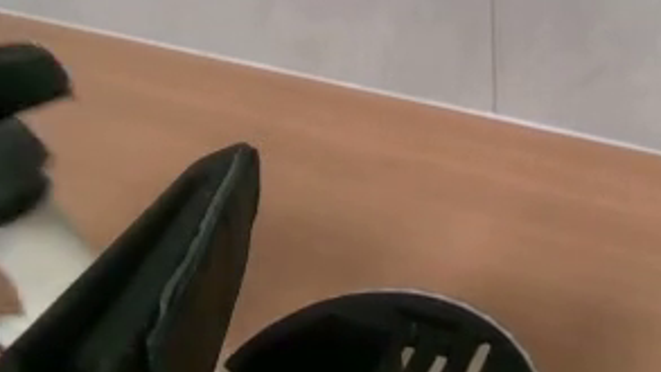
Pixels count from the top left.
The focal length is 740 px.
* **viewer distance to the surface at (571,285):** 61 centimetres.
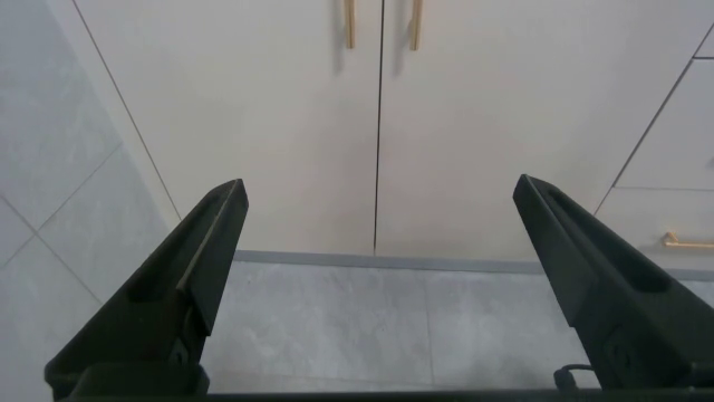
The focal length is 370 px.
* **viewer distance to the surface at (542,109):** 55 centimetres.
